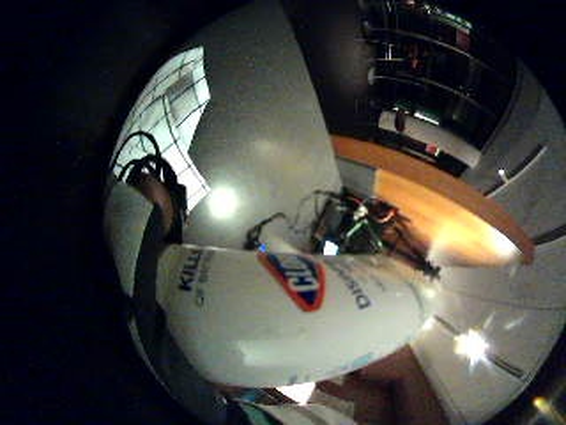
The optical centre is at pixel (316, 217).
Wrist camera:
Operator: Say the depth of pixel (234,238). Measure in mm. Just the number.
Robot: 305
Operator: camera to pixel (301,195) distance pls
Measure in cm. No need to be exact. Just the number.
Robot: 44
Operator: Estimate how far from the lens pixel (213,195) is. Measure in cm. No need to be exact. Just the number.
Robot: 22
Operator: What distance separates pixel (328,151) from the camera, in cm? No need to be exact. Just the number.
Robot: 45
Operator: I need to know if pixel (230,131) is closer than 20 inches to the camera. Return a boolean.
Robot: true
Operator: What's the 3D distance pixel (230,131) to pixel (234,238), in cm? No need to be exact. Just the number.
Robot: 25
